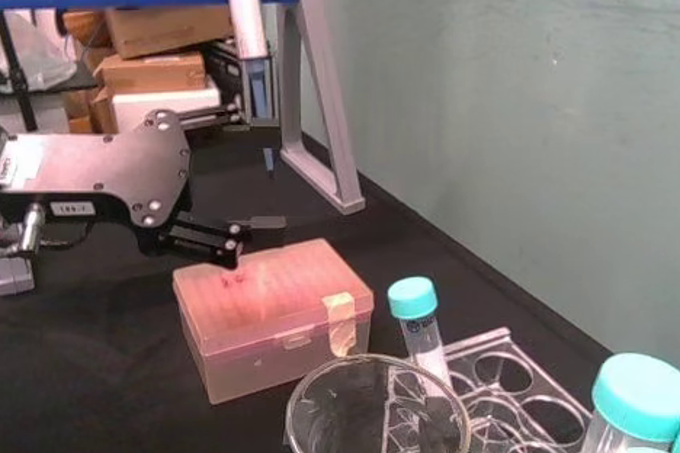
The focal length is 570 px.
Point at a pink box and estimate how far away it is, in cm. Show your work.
Location: (263, 324)
Edge pixels: (187, 339), (365, 285)
Size in pixels = √((365 - 187)² + (339 - 285)²) = 186 px
Real size ≈ 11.9 cm
Distance = focal length · real size / size in pixels = 570 · 11.9 / 186 = 36.5 cm
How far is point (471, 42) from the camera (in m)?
0.993
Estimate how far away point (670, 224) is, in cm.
74.6
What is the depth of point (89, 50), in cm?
201.4
